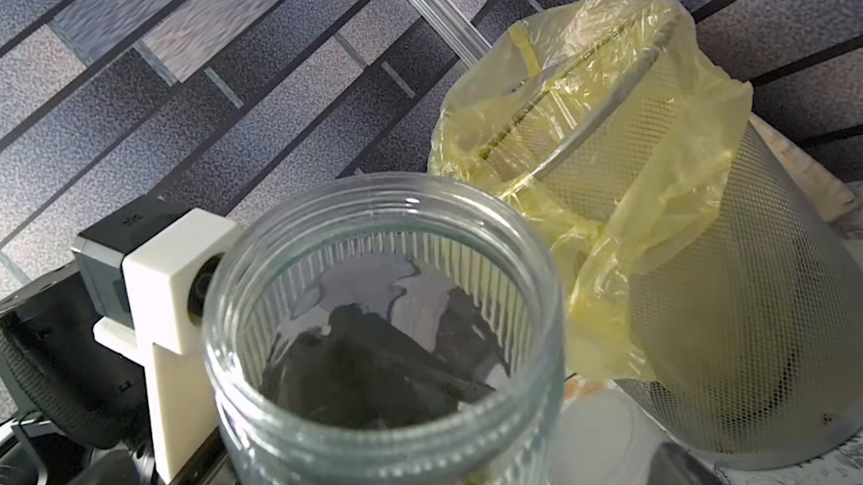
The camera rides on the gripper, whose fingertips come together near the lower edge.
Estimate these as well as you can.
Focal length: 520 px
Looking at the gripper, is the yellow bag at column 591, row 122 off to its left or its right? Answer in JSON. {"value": "right"}
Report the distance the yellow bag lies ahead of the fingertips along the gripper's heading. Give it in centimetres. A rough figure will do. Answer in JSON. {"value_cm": 22}
